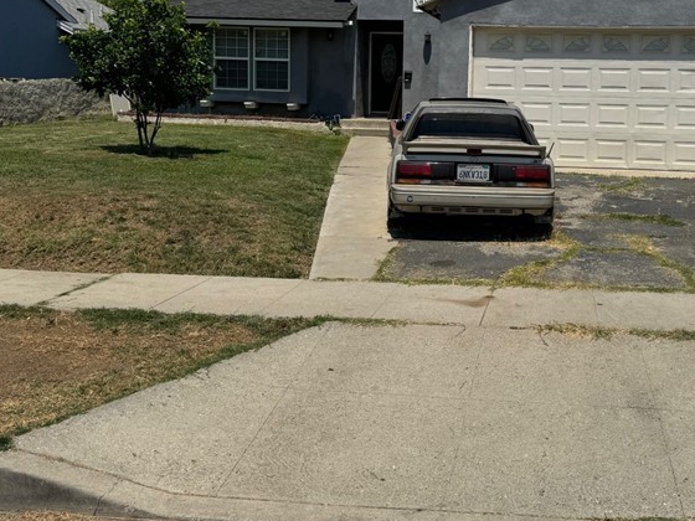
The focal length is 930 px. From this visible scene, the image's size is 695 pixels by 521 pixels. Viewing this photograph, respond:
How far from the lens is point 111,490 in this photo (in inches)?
198

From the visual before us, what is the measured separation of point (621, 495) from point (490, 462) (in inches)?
29.5

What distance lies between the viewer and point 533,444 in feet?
17.7

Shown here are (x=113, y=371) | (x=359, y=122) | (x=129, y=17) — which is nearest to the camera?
(x=113, y=371)

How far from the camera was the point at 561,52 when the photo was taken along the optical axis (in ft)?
49.7

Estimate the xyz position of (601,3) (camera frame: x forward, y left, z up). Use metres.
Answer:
(14.74, -4.16, 4.22)

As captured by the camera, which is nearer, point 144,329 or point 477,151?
point 144,329

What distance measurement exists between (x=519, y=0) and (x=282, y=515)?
39.7 ft

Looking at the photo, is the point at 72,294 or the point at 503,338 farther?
the point at 72,294

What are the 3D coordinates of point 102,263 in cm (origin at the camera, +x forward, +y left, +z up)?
(975, 245, -2)

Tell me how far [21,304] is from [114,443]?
3.13 m

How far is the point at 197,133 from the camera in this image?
67.7 ft

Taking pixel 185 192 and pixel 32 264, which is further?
pixel 185 192

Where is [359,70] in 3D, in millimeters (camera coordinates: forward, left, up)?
(24200, -308, 4982)

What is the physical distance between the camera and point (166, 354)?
6926mm

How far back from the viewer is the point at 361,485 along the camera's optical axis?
506 cm

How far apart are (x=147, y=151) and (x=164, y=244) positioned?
6.46m

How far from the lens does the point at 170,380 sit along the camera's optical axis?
6.41 metres

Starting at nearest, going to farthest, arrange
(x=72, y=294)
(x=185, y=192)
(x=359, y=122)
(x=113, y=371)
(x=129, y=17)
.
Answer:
(x=113, y=371) < (x=72, y=294) < (x=185, y=192) < (x=129, y=17) < (x=359, y=122)

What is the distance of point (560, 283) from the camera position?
8.66 metres

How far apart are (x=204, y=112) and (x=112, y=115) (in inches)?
115

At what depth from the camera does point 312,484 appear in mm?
5088

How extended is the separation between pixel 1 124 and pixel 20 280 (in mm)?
15027
